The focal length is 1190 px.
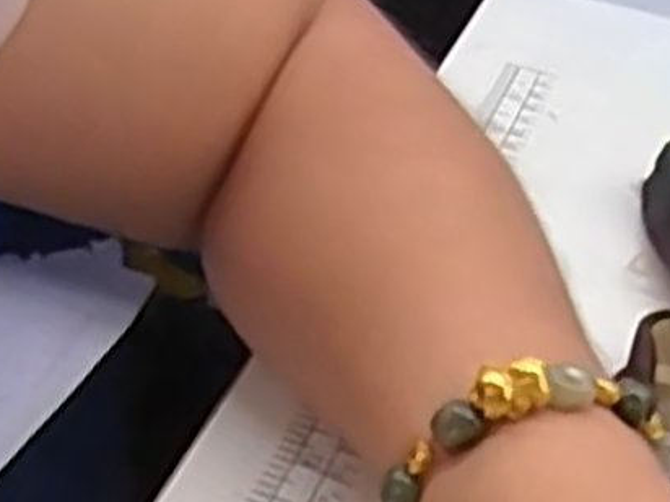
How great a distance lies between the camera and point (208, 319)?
1.043 m

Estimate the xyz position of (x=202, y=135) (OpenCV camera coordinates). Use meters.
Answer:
(-0.035, -0.031, 0.327)

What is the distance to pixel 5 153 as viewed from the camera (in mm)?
325

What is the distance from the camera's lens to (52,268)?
90.1cm

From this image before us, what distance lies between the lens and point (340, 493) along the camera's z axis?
314 mm

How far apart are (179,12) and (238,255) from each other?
0.220 ft

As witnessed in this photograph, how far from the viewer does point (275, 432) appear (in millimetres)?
328

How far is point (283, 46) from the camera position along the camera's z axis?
330 millimetres

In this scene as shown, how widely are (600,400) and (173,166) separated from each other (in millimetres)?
139

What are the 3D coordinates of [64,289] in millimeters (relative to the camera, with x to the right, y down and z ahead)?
(-191, 27, 884)

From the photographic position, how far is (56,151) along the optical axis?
1.065ft

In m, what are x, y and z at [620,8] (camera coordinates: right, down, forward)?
(0.130, -0.111, 0.530)

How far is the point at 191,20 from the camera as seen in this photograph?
325 mm

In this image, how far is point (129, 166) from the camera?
0.328m
